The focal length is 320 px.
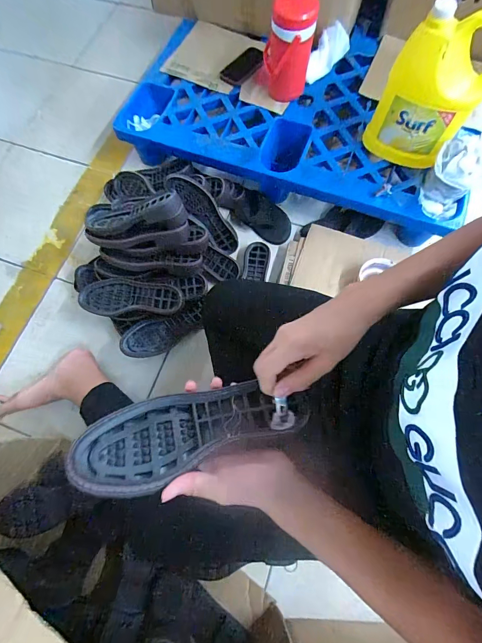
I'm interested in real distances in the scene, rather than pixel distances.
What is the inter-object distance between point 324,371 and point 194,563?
63.8cm

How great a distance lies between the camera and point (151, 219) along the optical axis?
715 mm

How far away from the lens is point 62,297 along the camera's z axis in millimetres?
892

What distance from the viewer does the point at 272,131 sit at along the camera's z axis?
2.945ft

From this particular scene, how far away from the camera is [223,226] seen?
892mm

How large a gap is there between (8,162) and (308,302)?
3.623 ft

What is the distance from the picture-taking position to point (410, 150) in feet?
2.62

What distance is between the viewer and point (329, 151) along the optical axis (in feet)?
2.96

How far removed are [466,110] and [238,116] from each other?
0.57m

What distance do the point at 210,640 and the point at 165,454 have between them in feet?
1.71

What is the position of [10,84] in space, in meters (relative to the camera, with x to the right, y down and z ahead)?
(-0.930, -0.955, 1.268)

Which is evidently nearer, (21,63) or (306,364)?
(306,364)

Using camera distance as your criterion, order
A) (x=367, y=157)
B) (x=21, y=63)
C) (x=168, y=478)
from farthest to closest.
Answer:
(x=21, y=63), (x=367, y=157), (x=168, y=478)

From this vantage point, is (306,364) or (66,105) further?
(66,105)

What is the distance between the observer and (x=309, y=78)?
3.208 ft

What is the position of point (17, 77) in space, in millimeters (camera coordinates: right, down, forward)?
(-886, -967, 1246)

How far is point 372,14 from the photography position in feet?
3.32

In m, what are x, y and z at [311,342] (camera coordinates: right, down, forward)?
(0.072, 0.022, 0.332)

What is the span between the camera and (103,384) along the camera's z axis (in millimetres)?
753

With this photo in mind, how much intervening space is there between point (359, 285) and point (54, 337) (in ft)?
2.68

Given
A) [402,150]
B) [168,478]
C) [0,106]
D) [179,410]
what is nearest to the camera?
[168,478]

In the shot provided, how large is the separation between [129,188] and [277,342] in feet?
2.60

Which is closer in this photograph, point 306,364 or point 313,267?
point 306,364
